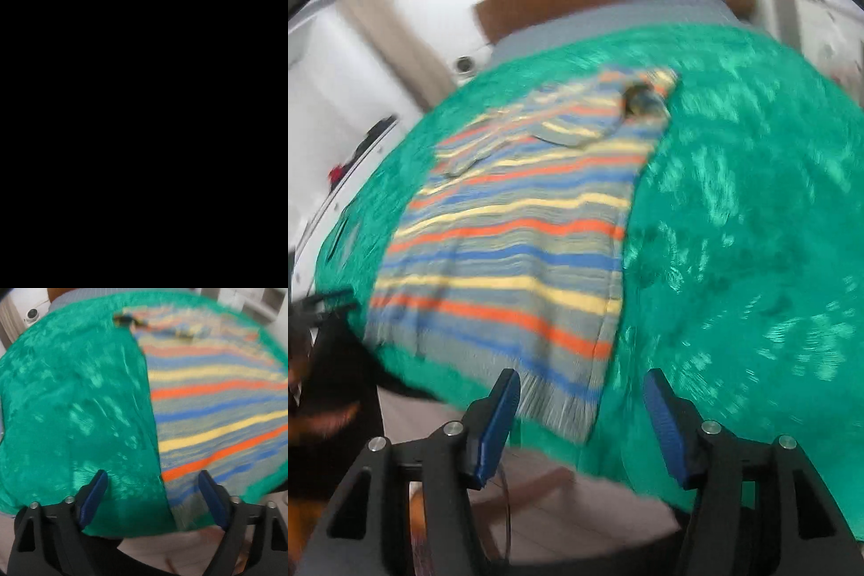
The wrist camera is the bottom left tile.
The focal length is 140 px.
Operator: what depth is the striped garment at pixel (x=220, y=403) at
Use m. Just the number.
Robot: 0.139
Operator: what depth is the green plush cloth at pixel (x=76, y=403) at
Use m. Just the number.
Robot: 0.146
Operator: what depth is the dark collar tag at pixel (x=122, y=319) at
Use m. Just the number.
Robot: 0.198
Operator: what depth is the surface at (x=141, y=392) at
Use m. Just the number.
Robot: 0.148
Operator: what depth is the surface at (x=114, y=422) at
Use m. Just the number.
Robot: 0.135
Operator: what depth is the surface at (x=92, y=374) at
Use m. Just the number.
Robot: 0.163
